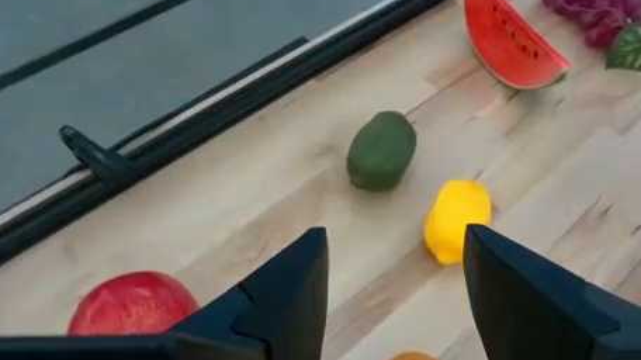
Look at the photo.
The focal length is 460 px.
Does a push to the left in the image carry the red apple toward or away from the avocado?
away from
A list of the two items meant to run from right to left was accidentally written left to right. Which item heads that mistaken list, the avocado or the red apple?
the red apple
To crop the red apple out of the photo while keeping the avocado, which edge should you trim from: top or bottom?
bottom
